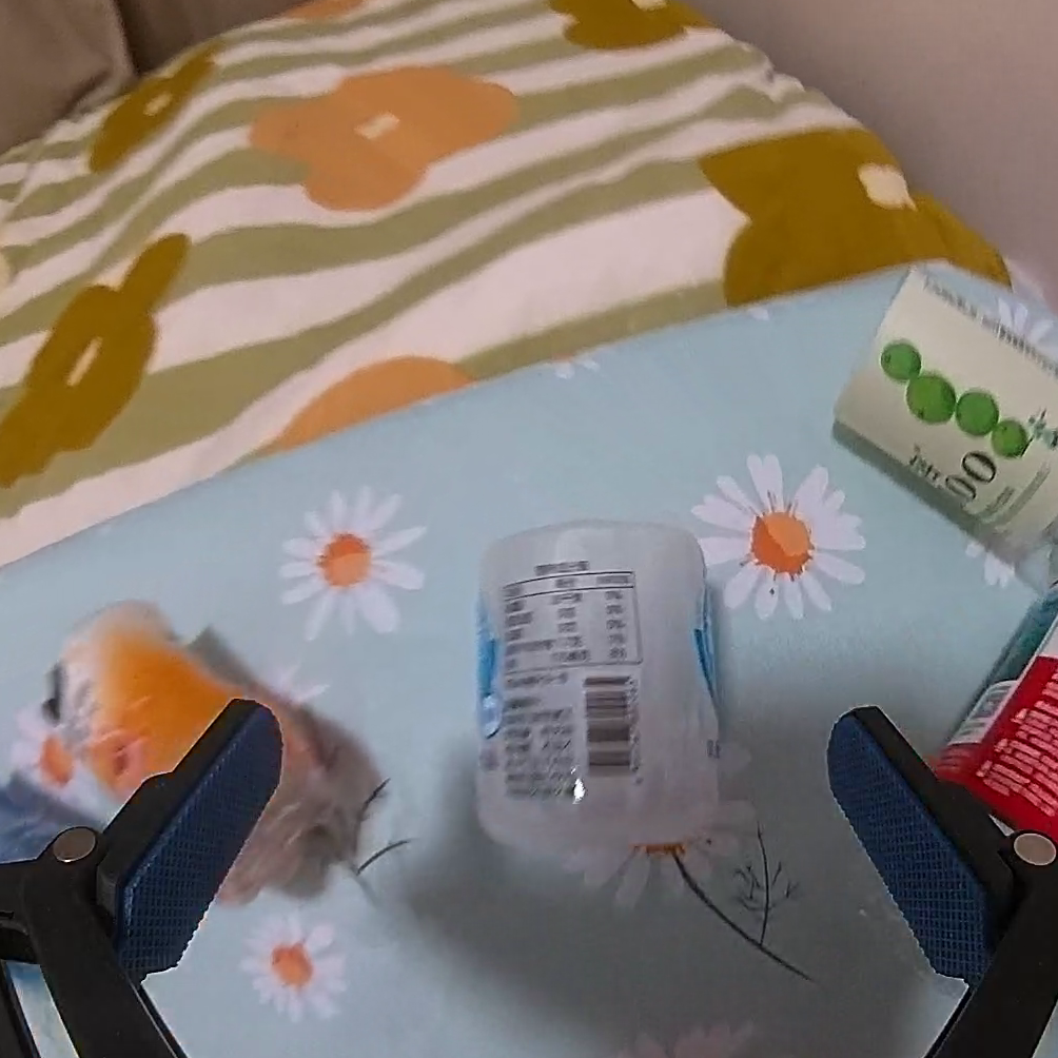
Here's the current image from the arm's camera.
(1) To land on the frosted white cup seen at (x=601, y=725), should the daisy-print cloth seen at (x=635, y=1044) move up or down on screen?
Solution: up
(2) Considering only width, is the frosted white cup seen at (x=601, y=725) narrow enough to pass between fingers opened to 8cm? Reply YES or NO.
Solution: YES
